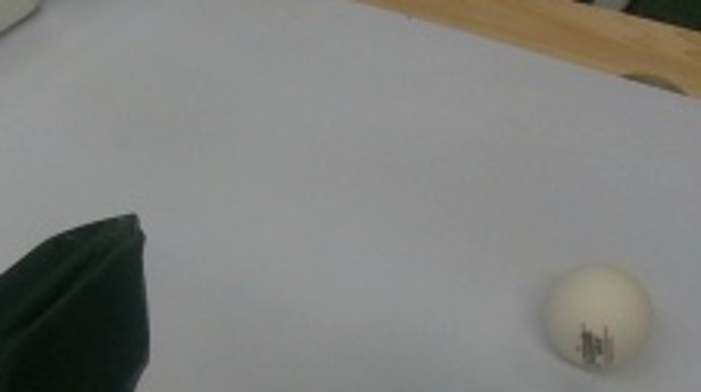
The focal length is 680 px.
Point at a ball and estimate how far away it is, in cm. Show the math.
Location: (596, 315)
Endpoints: (548, 292), (646, 341)
Span in the image = √((646 - 548)² + (341 - 292)²) = 110 px
True span ≈ 3.9 cm
Distance = focal length × true span / span in the image = 680 × 3.9 / 110 = 24.1 cm
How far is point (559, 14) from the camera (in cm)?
47.0
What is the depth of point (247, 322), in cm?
28.9
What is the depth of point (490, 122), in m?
0.37
